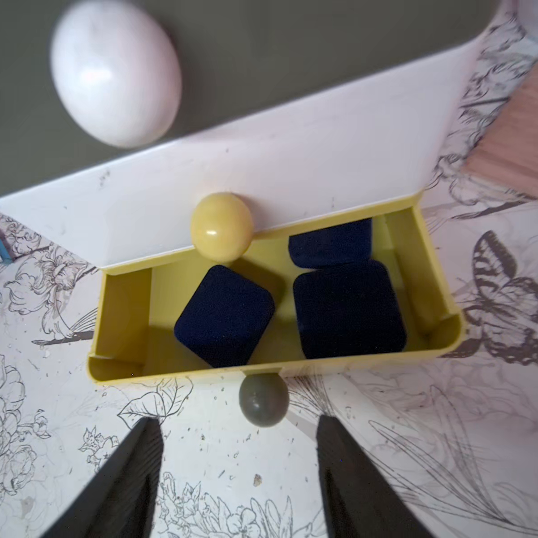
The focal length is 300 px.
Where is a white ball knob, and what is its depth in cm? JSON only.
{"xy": [116, 68], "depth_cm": 6.4}
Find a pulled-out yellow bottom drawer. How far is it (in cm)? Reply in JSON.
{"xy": [136, 350], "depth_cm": 22.5}
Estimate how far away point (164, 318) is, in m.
0.247
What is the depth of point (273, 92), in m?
0.092
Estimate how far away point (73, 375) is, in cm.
25.3
